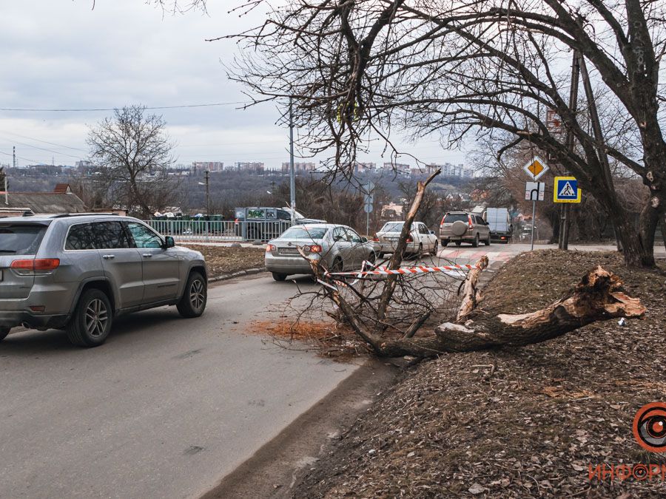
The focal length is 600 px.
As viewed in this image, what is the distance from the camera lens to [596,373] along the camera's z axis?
18.0 feet

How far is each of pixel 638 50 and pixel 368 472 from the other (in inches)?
347

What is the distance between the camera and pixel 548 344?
266 inches

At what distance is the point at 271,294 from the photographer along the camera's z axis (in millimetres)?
13220

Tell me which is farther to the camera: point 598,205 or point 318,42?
point 598,205

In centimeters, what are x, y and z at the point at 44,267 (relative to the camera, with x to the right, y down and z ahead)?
(-352, 22, 712)

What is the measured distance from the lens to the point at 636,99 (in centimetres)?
986

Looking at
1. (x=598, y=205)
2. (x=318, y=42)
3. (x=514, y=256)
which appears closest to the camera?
(x=318, y=42)

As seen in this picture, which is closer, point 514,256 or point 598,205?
point 514,256

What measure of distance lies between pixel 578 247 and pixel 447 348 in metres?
23.7

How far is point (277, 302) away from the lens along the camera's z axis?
12005 millimetres

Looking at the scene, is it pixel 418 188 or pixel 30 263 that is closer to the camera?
pixel 30 263

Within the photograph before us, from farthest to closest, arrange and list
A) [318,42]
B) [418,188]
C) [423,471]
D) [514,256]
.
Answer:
[514,256] > [418,188] > [318,42] > [423,471]

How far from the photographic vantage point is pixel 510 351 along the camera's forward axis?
20.4 feet

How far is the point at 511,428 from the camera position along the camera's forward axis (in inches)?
159

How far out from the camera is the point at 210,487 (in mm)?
3908

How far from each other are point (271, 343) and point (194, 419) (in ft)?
10.4

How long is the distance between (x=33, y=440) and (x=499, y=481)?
347 cm

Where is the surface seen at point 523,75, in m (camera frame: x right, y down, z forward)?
(3.19, -2.92, 10.22)

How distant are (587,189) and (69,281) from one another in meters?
10.9

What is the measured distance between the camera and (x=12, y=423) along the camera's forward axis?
490 cm

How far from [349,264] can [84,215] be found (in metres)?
8.48

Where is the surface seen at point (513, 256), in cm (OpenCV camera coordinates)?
(668, 25, 2263)
